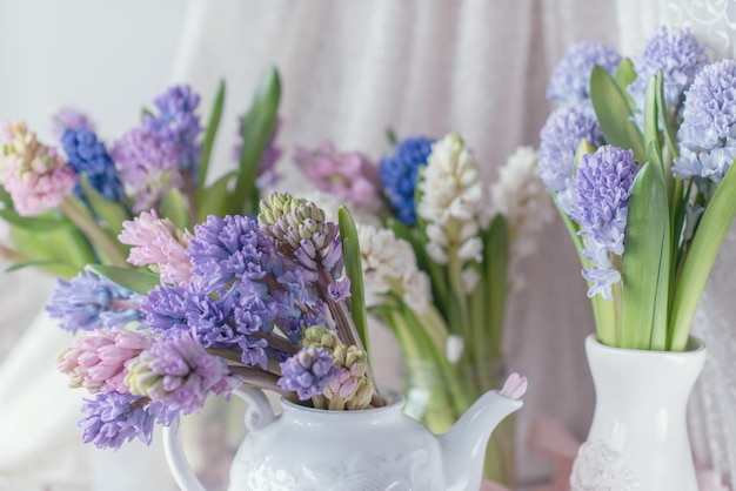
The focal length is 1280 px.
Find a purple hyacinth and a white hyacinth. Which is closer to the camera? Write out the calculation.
Purple hyacinth: pixel (603, 212), depth ≈ 82.8 cm
White hyacinth: pixel (520, 203), depth ≈ 108.0 cm
Compare the depths: 82.8 < 108.0
Answer: purple hyacinth
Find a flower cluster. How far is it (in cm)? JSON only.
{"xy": [214, 320], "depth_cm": 77.3}
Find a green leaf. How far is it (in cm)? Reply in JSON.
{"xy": [647, 263], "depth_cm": 85.4}
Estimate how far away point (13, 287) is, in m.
1.400
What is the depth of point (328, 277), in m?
0.807
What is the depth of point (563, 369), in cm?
128.3
